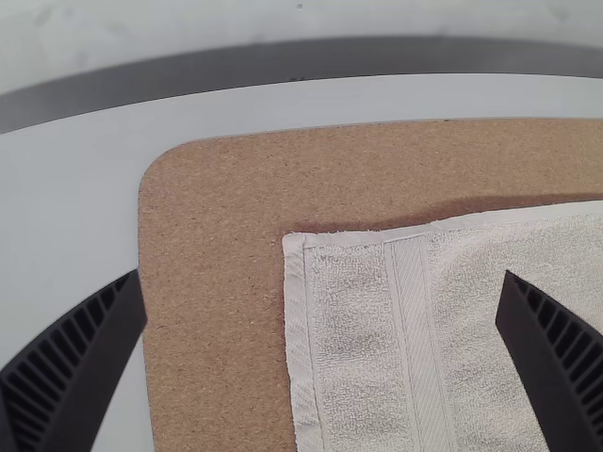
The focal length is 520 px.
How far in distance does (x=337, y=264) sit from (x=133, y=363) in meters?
0.136

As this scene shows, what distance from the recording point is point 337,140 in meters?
0.350

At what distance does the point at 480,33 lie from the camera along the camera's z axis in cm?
71.7

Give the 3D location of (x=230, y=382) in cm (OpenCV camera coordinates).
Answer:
(-5.2, 8.2, 27.4)

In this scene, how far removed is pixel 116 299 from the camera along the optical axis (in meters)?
0.114

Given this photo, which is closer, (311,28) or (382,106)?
(382,106)

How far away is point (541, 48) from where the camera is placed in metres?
0.757

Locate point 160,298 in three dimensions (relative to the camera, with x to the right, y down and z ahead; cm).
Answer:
(-9.7, 3.7, 29.2)

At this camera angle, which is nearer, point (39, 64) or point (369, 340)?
point (369, 340)

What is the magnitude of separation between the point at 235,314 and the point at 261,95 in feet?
0.537

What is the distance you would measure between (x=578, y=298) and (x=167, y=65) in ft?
2.005

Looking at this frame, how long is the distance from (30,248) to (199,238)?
12.2 centimetres

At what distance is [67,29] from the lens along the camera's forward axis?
55.6cm

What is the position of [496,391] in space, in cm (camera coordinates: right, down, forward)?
(10.2, 9.3, 28.2)

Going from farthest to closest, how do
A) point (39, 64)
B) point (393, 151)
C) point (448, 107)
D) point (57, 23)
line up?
point (39, 64) > point (57, 23) > point (448, 107) > point (393, 151)

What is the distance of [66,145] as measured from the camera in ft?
1.094

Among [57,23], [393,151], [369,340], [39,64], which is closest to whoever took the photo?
[369,340]

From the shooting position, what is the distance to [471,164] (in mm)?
352

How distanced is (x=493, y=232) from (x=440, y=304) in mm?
65

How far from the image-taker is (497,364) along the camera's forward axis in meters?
0.289

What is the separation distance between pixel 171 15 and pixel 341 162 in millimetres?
403

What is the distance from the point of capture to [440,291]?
308mm

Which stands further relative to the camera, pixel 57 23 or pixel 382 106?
pixel 57 23
